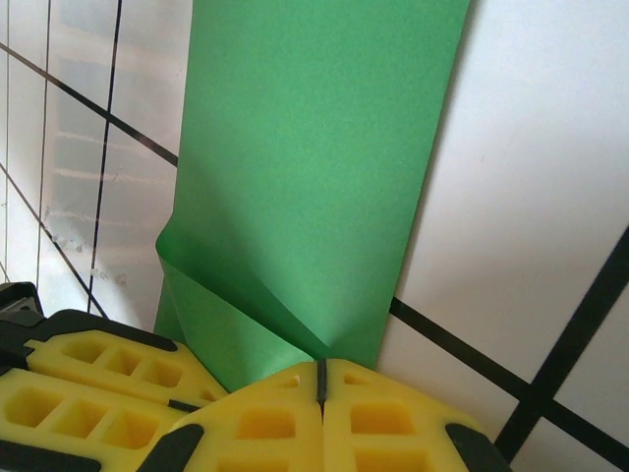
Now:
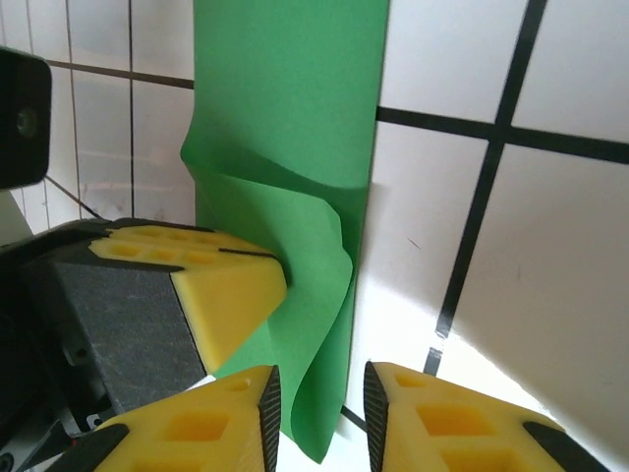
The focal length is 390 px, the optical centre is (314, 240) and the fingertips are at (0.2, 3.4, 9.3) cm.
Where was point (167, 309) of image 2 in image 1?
out of view
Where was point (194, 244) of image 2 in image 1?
[138, 384]
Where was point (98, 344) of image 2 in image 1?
out of view
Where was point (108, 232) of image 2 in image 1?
[27, 351]
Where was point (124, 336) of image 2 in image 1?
out of view
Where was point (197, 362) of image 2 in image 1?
out of view
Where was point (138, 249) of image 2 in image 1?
[56, 398]
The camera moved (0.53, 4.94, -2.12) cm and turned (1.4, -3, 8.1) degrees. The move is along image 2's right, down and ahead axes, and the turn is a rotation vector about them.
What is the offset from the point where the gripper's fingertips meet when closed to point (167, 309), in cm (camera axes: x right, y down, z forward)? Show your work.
In image 1: out of view, so can't triangulate
Depth by eye ≈ 11.4 cm
Right of the camera = (x - centre x) · depth / focal length = (167 - 314) · 11.4 / 390 = -4.3 cm
Down from the camera = (y - centre y) · depth / focal length = (309 - 240) · 11.4 / 390 = 2.0 cm
Offset = (right, down, depth) - fingertips = (-4.3, 2.0, 11.4) - (0.2, 3.4, 9.3) = (-4.5, -1.4, 2.1) cm
Would closing now pinch that exact spot? no
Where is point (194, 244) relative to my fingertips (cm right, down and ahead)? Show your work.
In image 1: (138, 384)
Lens distortion: small
Corrected for the turn = (138, 384) rotated by (-1.4, 3, -8.1) degrees = (183, 414)
Disparity in y = 414 - 244 = 170 px
Pixels from centre = 414 - 240 = 174 px
Depth = (focal length · move down - pixels from centre · move ahead) / disparity = (390 · 4.94 - 174 · (-2.12)) / 170 = (1926.6 - (-368.88)) / 170 = 2295.48 / 170 = 13.5 cm
Right of the camera = (x - centre x) · depth / focal length = (194 - 314) · 13.5 / 390 = -4.2 cm
Down from the camera = (y - centre y) · depth / focal length = (244 - 240) · 13.5 / 390 = 0.1 cm
Offset = (right, down, depth) - fingertips = (-4.2, 0.1, 13.5) - (0.2, 3.4, 9.3) = (-4.4, -3.3, 4.2) cm
Would closing now pinch that exact spot? no
